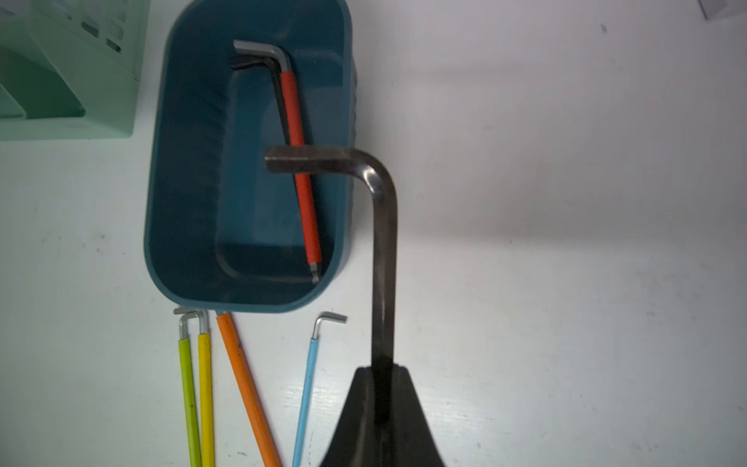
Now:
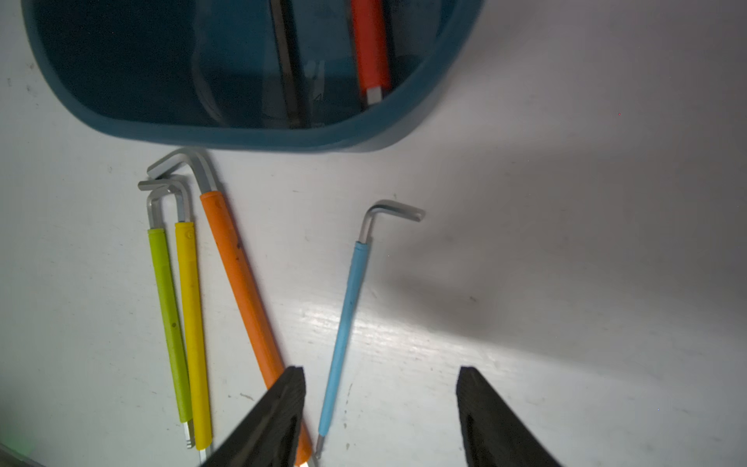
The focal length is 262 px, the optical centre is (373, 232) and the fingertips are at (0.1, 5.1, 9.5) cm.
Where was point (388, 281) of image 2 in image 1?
[332, 360]
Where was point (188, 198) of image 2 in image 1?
[207, 318]
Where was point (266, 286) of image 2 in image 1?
[257, 371]
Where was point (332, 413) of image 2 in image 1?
[301, 456]
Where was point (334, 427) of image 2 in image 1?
[302, 466]
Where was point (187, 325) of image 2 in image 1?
[202, 404]
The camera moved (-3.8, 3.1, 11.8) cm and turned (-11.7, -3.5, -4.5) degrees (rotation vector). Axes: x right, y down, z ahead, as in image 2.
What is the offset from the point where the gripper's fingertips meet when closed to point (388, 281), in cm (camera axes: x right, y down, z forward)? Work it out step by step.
Match in image 1: (332, 360)
Lens distortion: small
With the camera's turn undone = (332, 360) rotated by (11.7, 3.5, 4.5) degrees = (344, 296)
Shift in x = 344 − 388 = -44 px
Pixels from centre = 344 − 373 = -29 px
Depth = (focal length × move right − pixels from centre × move ahead) / shift = (262 × (-3.8) − (-29) × 11.8) / (-44) = (-995.6 − (-342.2)) / (-44) = -653.4 / (-44) = 14.8 cm
Right of the camera ≈ 0.8 cm
Down from the camera ≈ 2.6 cm
Offset = (right, down, depth) − fingertips = (0.8, 2.6, 14.8) − (0.1, 5.1, 9.5) = (0.7, -2.5, 5.3) cm
Is that point where the fingertips would close? no
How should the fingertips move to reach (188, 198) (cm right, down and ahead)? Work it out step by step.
Match in image 1: (207, 318)
Lens distortion: small, but non-square pixels can throw off triangulation
Depth ≈ 16.7 cm
Right of the camera = (x − centre x) × depth / focal length = (188 − 373) × 16.7 / 262 = -11.8 cm
Down from the camera = (y − centre y) × depth / focal length = (198 − 232) × 16.7 / 262 = -2.2 cm
Offset = (right, down, depth) − fingertips = (-11.8, -2.2, 16.7) − (0.1, 5.1, 9.5) = (-11.9, -7.3, 7.2) cm
Is that point where the fingertips would close? no
